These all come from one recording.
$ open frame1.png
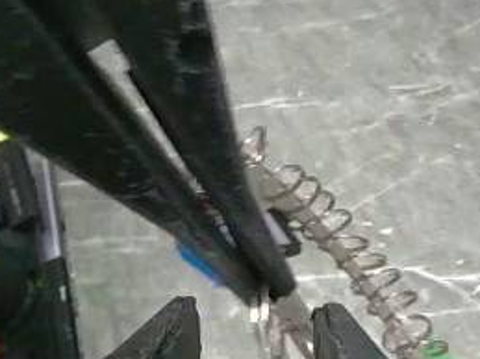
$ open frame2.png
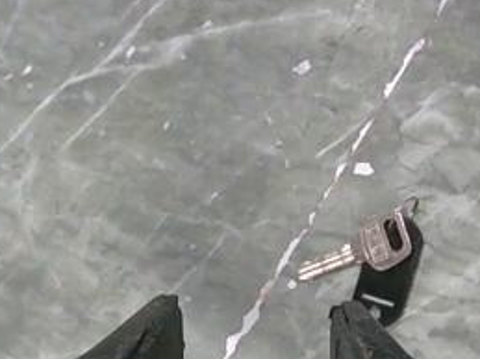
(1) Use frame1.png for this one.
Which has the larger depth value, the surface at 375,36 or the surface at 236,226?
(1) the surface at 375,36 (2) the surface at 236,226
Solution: 1
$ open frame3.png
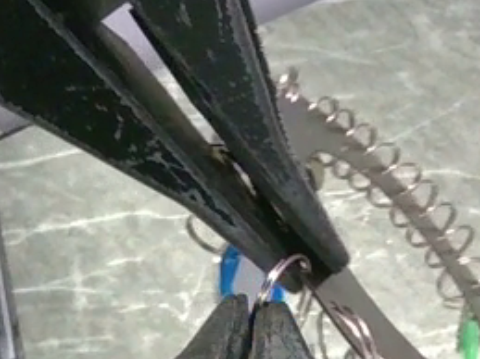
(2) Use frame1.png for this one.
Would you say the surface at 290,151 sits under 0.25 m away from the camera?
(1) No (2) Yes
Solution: 1
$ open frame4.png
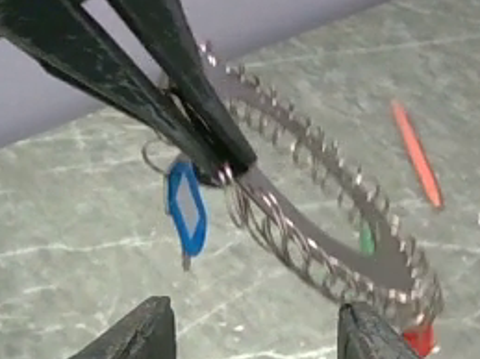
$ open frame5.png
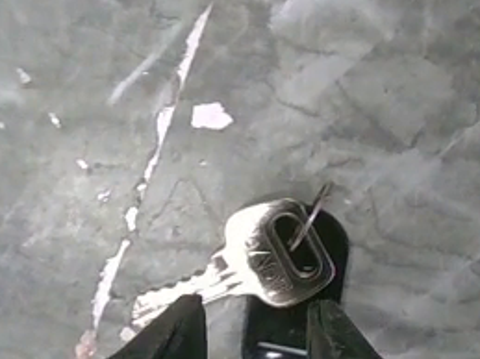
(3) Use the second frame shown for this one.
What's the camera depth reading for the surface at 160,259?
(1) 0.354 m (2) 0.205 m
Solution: 1
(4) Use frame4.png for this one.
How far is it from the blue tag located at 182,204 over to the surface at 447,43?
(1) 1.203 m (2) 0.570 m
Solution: 2
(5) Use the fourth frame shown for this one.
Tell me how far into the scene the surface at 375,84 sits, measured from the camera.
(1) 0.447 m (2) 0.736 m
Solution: 2
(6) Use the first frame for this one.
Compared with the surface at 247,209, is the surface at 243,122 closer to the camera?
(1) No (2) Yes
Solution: 1
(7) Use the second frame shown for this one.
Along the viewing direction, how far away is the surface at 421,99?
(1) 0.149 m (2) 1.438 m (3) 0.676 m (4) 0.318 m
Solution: 4
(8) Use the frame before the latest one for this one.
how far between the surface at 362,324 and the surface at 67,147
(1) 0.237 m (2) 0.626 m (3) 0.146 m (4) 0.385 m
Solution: 2
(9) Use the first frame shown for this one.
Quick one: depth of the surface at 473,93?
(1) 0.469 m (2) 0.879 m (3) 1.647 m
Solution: 1
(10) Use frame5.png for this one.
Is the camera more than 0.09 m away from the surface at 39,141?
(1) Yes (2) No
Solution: 1
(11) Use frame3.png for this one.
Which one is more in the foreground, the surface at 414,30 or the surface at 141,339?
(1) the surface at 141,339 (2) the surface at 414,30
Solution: 1
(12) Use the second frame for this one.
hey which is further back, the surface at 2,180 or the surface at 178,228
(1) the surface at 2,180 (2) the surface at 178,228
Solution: 1
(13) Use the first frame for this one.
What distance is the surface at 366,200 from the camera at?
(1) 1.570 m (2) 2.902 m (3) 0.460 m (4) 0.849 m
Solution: 3
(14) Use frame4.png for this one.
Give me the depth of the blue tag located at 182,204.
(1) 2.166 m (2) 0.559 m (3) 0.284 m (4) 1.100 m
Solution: 3
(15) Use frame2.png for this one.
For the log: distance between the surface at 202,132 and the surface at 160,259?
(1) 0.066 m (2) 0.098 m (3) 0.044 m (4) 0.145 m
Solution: 1
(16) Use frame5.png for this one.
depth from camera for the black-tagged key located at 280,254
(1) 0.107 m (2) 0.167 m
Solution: 2
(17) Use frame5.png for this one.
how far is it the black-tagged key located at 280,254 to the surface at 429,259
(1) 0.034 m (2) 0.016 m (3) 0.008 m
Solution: 1
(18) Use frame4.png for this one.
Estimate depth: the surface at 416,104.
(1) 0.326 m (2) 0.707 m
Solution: 2
